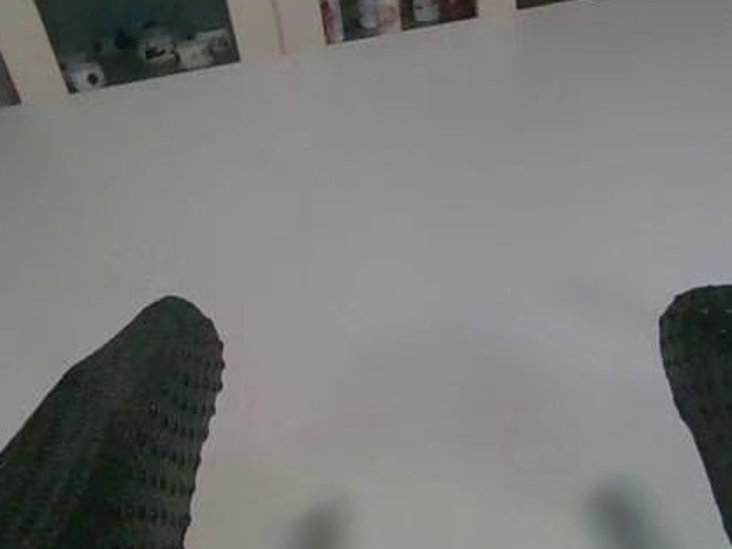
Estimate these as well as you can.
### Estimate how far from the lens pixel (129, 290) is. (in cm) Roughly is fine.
Around 28 centimeters

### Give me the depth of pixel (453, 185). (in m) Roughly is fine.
Around 0.32 meters

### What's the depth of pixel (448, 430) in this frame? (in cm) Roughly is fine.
Around 19 centimeters

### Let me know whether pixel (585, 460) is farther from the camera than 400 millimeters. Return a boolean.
False

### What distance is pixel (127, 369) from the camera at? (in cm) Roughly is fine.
Around 8 centimeters

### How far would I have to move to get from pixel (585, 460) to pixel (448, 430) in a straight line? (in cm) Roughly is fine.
Around 4 centimeters

